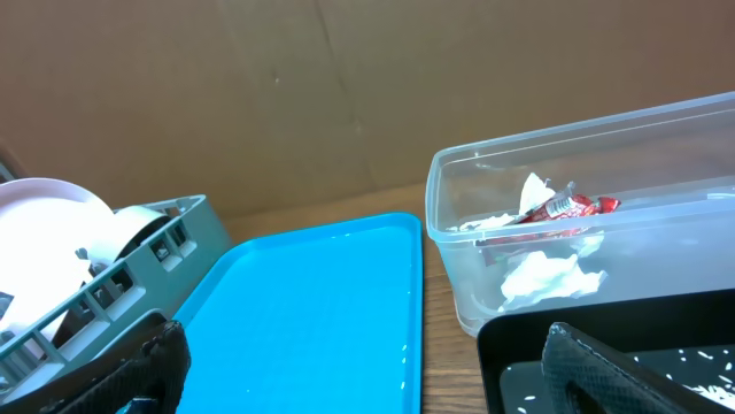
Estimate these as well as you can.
Prompt: depth of the surface at [95, 27]
Options: 117.8 centimeters | 60.5 centimeters
Response: 60.5 centimeters

Prompt: depth of the surface at [698, 361]
Options: 24.5 centimeters | 51.4 centimeters
Response: 24.5 centimeters

Prompt: depth of the surface at [128, 179]
Options: 10.8 centimeters | 39.4 centimeters | 75.6 centimeters | 20.6 centimeters
Response: 75.6 centimeters

Prompt: depth of the surface at [289, 358]
Options: 35.4 centimeters | 20.6 centimeters
Response: 35.4 centimeters

Prompt: depth of the surface at [330, 346]
Options: 35.4 centimeters | 23.3 centimeters
Response: 35.4 centimeters

